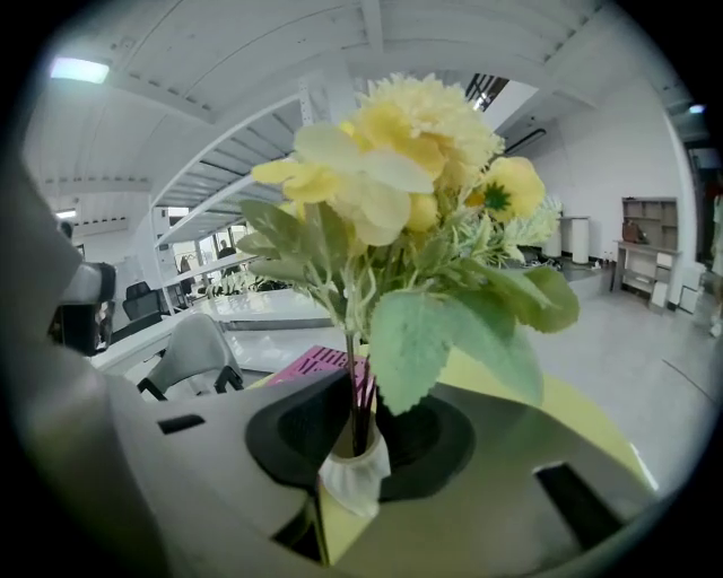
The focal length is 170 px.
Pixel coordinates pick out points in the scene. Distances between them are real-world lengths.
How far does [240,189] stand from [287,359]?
1.324 meters

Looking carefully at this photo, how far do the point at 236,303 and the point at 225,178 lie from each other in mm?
1247

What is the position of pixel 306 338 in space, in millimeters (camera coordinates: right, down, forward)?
(-549, 526, 1605)

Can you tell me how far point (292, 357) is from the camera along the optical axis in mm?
1347

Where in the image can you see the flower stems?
(358, 383)

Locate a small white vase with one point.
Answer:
(351, 474)

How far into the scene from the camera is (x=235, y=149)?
90.6cm

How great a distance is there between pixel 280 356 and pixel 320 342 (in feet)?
1.246

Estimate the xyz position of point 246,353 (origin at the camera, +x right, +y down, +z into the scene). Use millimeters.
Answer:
(-1152, 688, 1445)

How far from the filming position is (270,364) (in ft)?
4.196

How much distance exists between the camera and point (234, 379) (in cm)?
48.8

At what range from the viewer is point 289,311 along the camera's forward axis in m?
1.006

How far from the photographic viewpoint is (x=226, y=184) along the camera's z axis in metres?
1.363

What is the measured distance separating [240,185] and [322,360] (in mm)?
1114

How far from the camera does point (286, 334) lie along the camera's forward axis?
1.710m

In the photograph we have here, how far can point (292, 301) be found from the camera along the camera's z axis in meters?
1.176

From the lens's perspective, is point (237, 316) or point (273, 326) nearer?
point (237, 316)
